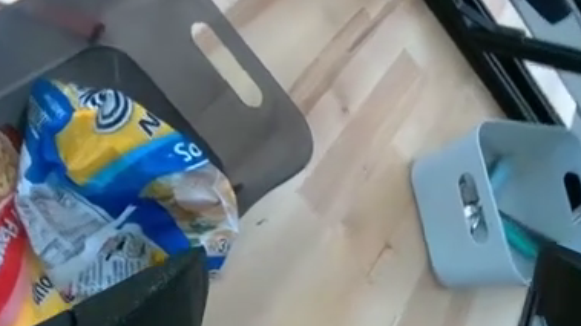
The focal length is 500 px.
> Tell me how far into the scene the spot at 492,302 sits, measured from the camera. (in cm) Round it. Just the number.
47
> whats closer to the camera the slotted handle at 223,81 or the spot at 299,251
slotted handle at 223,81
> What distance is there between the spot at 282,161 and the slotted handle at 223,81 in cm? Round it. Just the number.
6
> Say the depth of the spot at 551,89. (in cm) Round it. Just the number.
66
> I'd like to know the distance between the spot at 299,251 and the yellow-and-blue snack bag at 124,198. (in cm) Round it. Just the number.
18
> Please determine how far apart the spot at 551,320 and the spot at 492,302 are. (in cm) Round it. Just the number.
41
